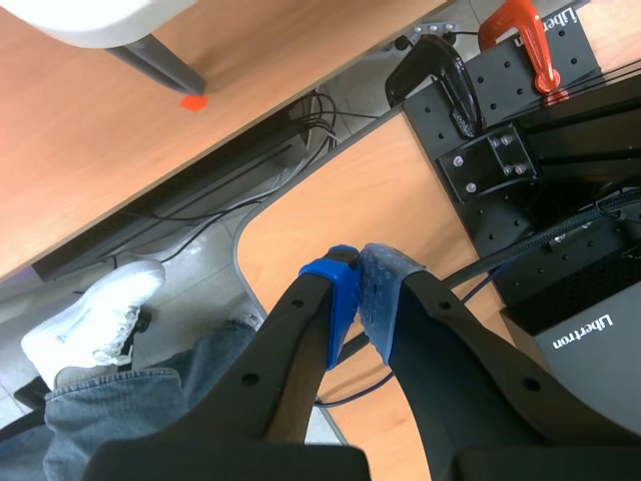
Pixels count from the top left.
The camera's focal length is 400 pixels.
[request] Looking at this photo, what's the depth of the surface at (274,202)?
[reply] 42.0cm
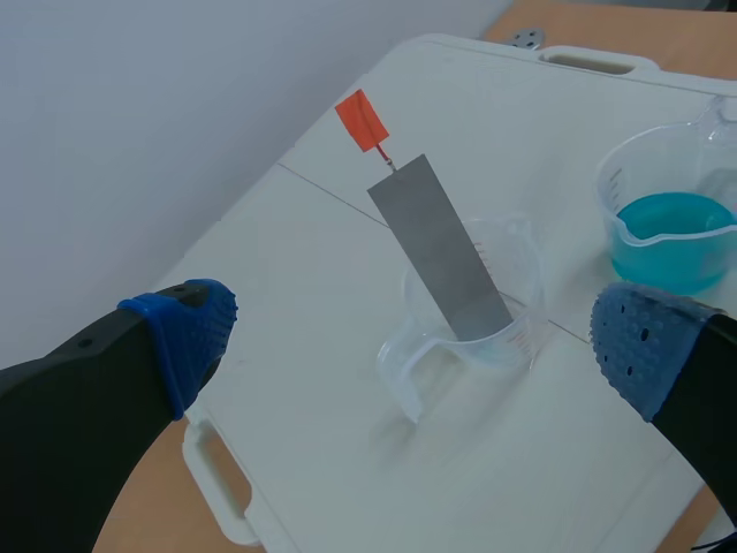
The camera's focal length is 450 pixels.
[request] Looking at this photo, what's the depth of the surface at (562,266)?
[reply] 36.6cm
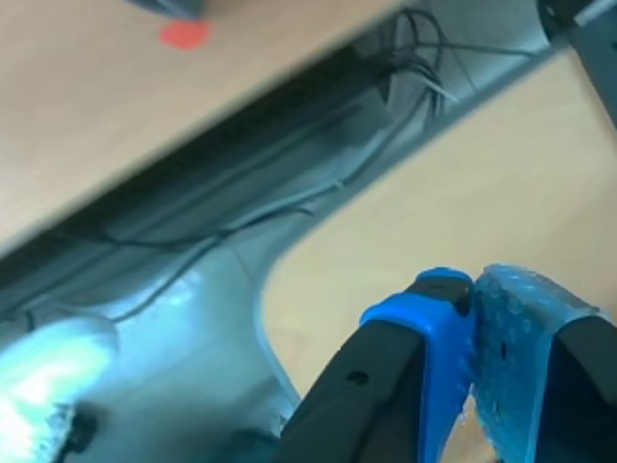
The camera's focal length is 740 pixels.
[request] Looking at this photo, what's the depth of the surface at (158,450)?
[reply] 128.4cm
